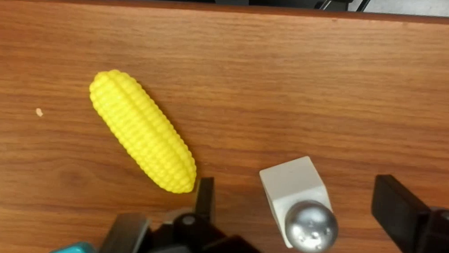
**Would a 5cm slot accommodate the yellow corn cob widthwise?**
yes

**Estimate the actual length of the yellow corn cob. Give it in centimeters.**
9.4

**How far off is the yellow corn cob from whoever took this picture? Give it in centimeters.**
19.8

